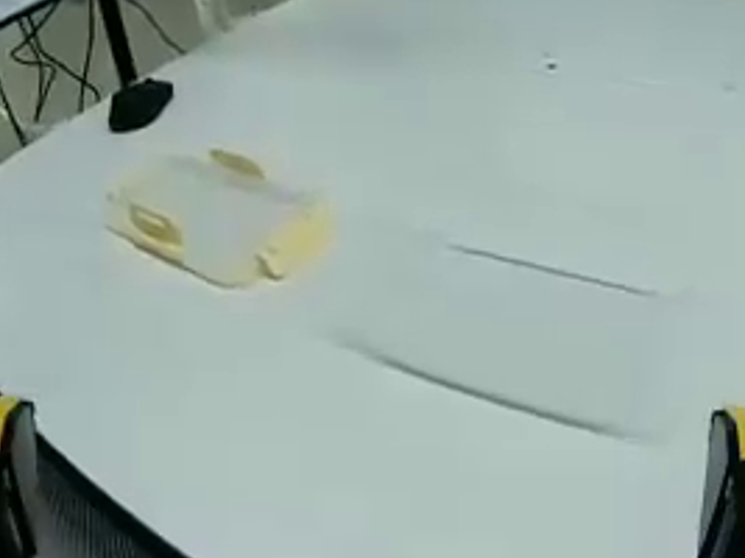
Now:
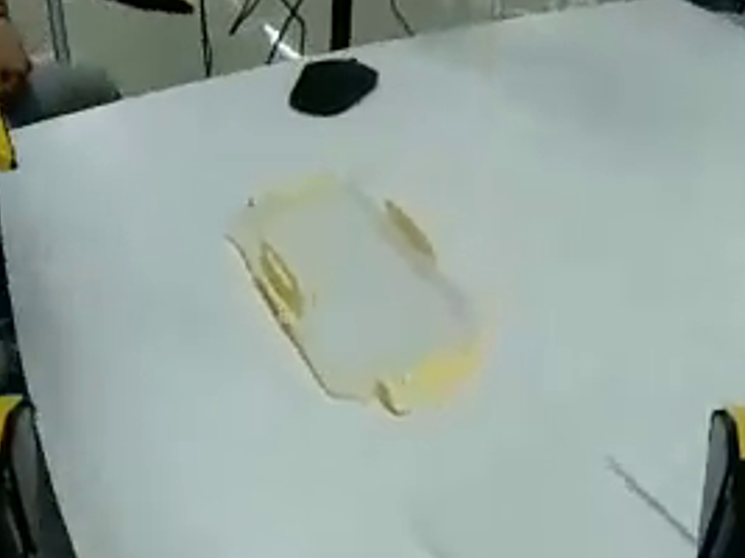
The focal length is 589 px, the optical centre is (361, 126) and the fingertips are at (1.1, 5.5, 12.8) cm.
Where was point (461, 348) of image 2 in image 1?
[303, 215]
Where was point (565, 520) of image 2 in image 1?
[437, 291]
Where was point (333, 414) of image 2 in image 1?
[228, 298]
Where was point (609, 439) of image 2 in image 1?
[449, 233]
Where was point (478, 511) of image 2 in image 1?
[368, 310]
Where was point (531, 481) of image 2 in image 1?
[399, 277]
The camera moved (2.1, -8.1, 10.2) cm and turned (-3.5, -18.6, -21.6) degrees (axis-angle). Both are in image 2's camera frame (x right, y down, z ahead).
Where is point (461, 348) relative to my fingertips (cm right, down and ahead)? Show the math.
Match in image 1: (303, 215)
Lens distortion: too large to triangulate
Depth ≈ 33.5 cm
Right of the camera ≈ 6.1 cm
Down from the camera ≈ 13.5 cm
From the fingertips = (right, down, depth) − fingertips = (6.1, 13.5, 33.5) − (1.1, 5.5, 12.8) = (5.0, 8.0, 20.7) cm
Would closing now pinch that exact spot? no
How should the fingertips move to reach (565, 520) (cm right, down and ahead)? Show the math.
Match in image 1: (437, 291)
Lens distortion: too large to triangulate
Depth ≈ 23.5 cm
Right of the camera ≈ 10.3 cm
Down from the camera ≈ 19.9 cm
From the fingertips = (right, down, depth) − fingertips = (10.3, 19.9, 23.5) − (1.1, 5.5, 12.8) = (9.2, 14.4, 10.7) cm
Would closing now pinch that exact spot? no
